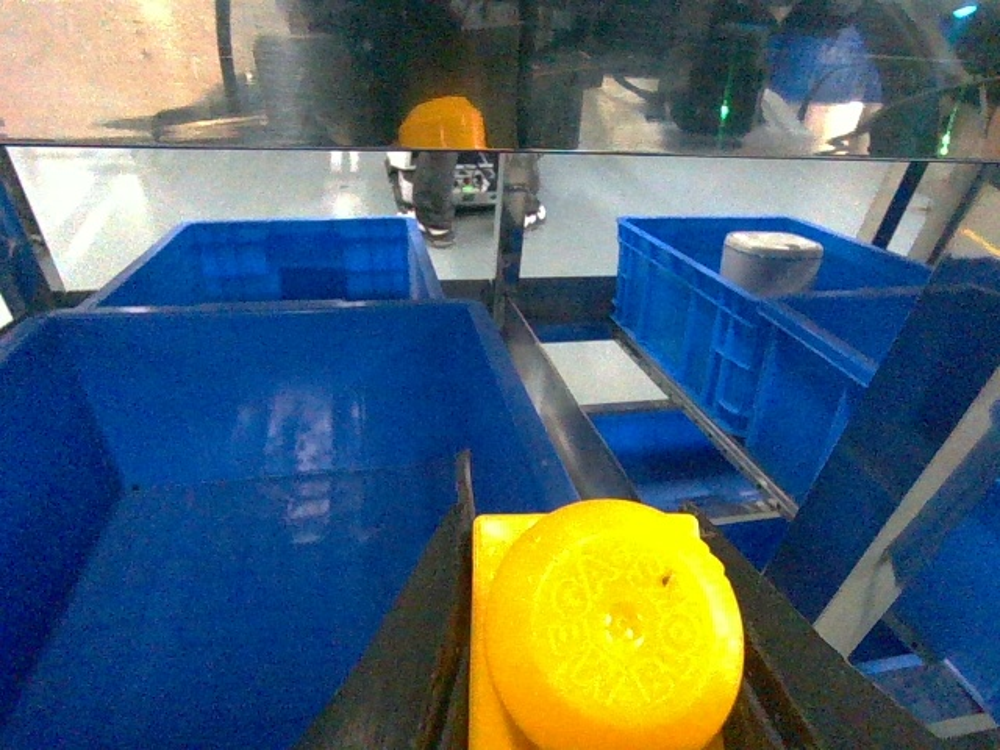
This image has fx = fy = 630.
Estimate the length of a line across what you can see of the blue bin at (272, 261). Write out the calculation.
Actual span ≈ 32.9 cm
Edge pixels: (130, 266), (429, 257)
Apparent span = sqrt((429 - 130)^2 + (266 - 257)^2) = 299 px
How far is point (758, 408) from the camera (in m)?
0.66
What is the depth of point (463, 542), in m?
0.08
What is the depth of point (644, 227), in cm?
102.2
